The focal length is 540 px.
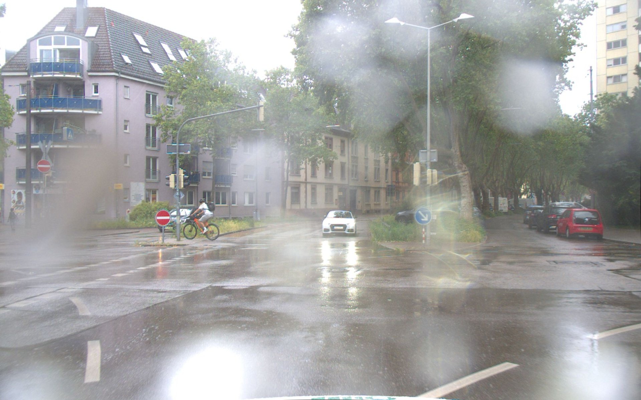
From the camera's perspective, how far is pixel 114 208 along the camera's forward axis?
4466cm

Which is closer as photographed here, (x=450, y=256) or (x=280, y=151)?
(x=450, y=256)

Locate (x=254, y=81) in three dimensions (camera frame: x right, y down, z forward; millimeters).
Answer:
(-6213, -9502, 46721)

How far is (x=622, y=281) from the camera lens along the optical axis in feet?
34.0

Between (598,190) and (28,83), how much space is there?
4502 cm

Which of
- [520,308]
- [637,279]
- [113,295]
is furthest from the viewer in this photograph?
[113,295]

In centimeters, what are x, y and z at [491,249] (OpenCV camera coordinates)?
(584, 176, 1895)

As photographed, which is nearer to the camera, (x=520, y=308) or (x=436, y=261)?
(x=520, y=308)

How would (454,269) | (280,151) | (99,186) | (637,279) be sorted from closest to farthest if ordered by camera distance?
(637,279), (454,269), (99,186), (280,151)

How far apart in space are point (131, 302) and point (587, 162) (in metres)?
28.0

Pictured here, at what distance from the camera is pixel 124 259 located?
830 inches

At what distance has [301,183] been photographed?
68118 mm

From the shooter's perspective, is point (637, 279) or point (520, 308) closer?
point (520, 308)

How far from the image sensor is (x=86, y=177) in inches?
1736

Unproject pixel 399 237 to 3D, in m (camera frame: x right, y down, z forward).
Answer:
(3.29, 1.73, 24.16)

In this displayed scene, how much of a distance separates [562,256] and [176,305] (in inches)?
561

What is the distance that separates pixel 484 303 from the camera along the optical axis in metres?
18.7

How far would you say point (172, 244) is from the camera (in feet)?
70.2

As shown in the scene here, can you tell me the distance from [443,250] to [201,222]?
1174 centimetres

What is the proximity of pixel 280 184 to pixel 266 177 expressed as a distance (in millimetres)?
2720

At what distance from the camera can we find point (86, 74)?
44.7 m

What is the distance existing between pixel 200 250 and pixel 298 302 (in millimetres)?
14416

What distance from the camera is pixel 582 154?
36.2 metres
